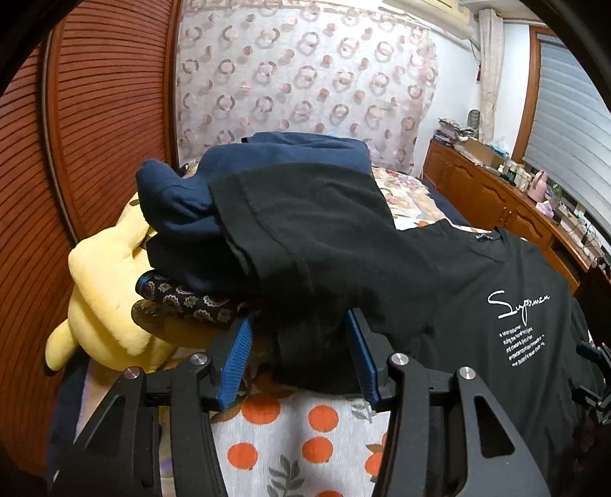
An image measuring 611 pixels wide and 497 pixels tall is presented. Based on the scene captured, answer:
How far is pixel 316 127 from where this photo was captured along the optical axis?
1697 millimetres

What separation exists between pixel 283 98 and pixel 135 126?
4.201 ft

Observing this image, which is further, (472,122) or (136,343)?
(472,122)

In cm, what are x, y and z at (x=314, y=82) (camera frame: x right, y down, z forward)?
(11.2, -134.0, 144.9)

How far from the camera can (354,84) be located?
146.0 cm

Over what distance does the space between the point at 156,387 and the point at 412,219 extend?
3.316 feet

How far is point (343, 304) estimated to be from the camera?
12.5cm

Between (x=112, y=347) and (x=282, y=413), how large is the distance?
0.253 m

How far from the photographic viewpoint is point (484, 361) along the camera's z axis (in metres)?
0.157

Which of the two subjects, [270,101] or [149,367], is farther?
[270,101]

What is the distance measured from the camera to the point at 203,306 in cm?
12.1

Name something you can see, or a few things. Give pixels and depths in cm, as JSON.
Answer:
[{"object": "yellow plush toy", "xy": [103, 291], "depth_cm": 22.4}, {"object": "orange-print bedsheet", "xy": [283, 440], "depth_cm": 11.7}, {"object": "patterned dark cloth", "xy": [183, 302], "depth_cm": 12.3}]

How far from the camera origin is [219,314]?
0.122m

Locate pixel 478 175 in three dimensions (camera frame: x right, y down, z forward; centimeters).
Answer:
(127.5, -59.2, 126.5)

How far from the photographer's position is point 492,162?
1.175 meters

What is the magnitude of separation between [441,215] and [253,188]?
1113 millimetres

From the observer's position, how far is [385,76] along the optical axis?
1.384 m

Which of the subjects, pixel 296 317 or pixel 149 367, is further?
pixel 149 367
